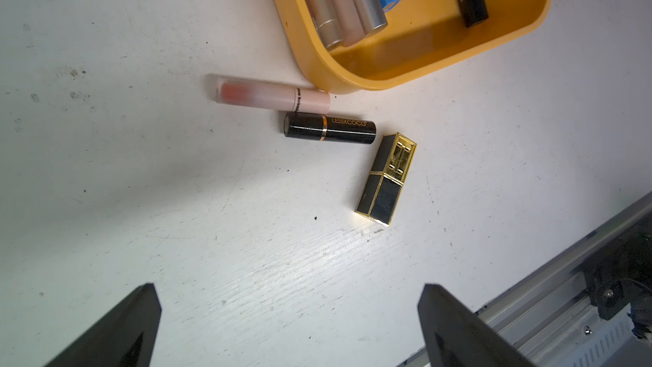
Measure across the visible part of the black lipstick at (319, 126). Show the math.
Actual size ~ 8.1 cm
Edges: (284, 123), (376, 133)
Size in the image = sqrt((376 - 284)**2 + (133 - 123)**2) = 93 px
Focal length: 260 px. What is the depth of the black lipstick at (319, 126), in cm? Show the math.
Distance from the camera = focal length * actual size / size in the image = 260 * 8.1 / 93 = 22.6 cm
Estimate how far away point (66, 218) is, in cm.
17.5
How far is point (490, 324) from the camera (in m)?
0.27
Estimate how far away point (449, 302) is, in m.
0.08
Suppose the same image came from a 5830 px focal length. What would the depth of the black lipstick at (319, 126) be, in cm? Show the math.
Distance from the camera = focal length * actual size / size in the image = 5830 * 8.1 / 93 = 507.8 cm
